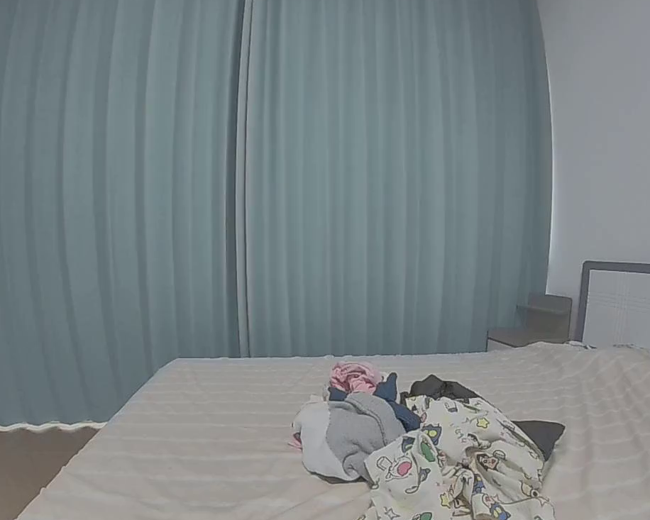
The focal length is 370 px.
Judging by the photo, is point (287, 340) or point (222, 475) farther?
point (287, 340)

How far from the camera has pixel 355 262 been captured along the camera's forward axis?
1.79 metres

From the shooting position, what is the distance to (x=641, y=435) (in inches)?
24.61

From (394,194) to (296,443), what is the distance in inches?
55.19

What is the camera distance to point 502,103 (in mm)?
1945

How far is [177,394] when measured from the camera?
0.99m

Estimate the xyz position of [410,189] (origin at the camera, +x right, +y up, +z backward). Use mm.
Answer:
(422, 363, -1847)

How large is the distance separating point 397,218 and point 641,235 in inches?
45.23

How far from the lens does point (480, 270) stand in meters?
1.93

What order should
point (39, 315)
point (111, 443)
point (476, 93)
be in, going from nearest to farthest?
1. point (111, 443)
2. point (39, 315)
3. point (476, 93)

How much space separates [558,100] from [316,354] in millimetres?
2011

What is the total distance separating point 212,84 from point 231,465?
166.4 centimetres

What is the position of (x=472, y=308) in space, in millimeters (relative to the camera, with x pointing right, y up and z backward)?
(811, -242, -1922)

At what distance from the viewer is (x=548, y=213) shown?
1.98 metres

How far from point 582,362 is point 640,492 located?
0.81m

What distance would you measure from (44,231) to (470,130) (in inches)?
86.72

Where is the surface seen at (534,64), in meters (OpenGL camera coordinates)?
(1.230, 1.248, -1.990)

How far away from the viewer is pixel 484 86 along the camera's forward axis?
192.6 centimetres

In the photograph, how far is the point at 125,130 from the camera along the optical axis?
64.02 inches

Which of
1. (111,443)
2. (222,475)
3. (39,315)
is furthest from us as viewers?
(39,315)

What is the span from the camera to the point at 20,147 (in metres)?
1.52

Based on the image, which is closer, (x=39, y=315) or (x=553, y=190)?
(x=39, y=315)
